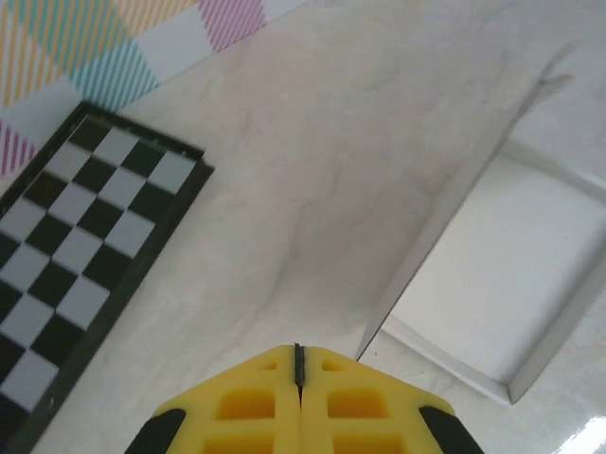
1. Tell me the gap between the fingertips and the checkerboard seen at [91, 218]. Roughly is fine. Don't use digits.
Thirty-eight centimetres.
